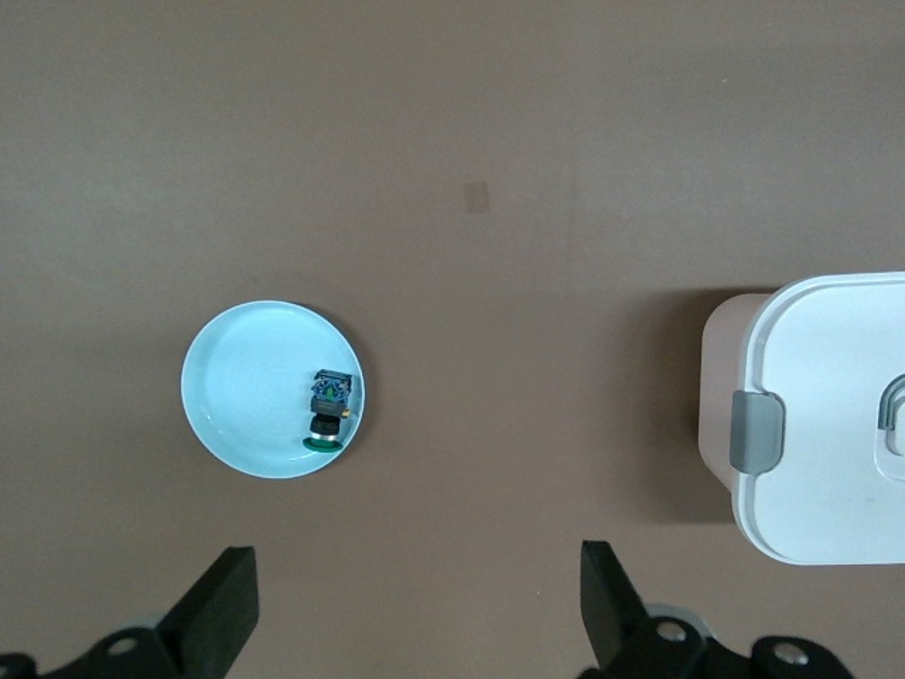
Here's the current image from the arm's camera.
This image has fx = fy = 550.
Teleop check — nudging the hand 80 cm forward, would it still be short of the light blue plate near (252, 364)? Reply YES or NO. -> NO
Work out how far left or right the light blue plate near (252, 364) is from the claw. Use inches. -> left by 7.9 in
